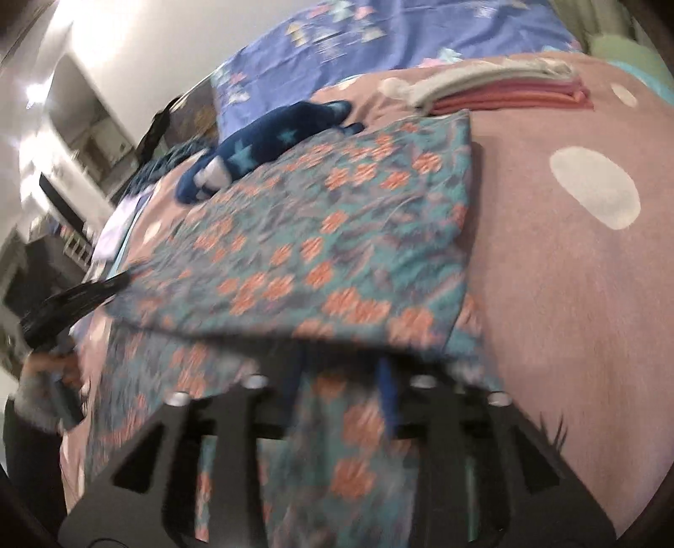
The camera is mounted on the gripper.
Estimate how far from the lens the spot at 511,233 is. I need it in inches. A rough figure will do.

4

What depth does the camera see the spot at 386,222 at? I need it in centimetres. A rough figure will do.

13

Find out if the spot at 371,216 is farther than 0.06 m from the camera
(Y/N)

Y

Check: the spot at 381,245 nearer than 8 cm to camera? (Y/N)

N

